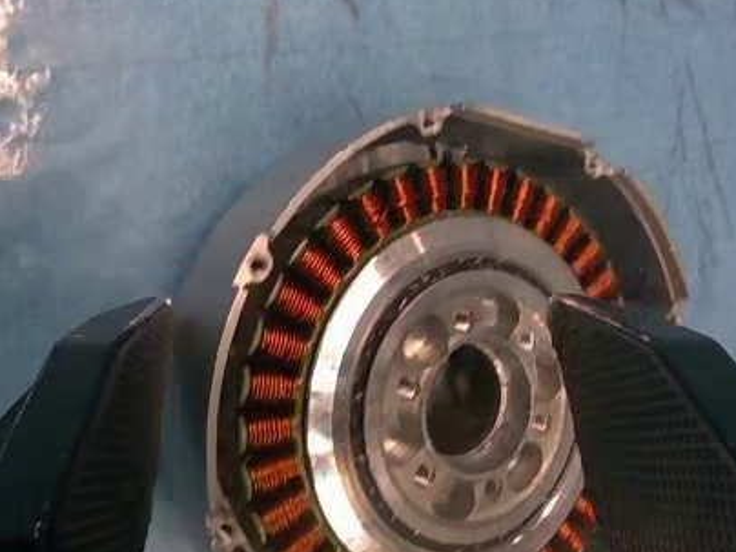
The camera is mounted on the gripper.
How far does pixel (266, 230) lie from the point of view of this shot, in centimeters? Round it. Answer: 10
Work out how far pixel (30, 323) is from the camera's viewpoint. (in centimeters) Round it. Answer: 11
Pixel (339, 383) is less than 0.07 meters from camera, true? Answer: no
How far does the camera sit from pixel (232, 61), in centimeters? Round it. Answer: 13
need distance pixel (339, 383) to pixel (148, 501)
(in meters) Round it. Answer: 0.04
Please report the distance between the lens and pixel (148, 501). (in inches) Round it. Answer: 3
